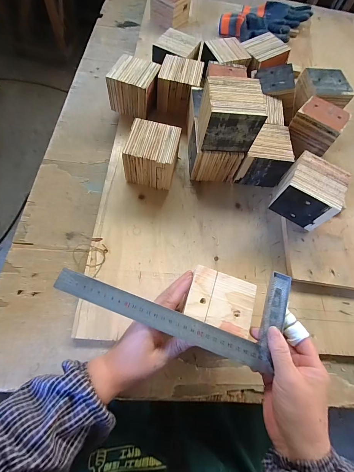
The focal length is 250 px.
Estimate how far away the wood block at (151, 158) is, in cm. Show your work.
Endpoints: (157, 122), (143, 185)
Actual size ~ 13.0 cm
Size in the image = sqrt((157 - 143)**2 + (185 - 122)**2) = 65 px
Depth = focal length * actual size / size in the image = 250 * 13.0 / 65 = 50.0 cm
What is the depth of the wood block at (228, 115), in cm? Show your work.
Endpoints: (232, 77), (232, 152)
Actual size ~ 13.2 cm
Size in the image = 152 - 77 = 75 px
Depth = focal length * actual size / size in the image = 250 * 13.2 / 75 = 44.0 cm
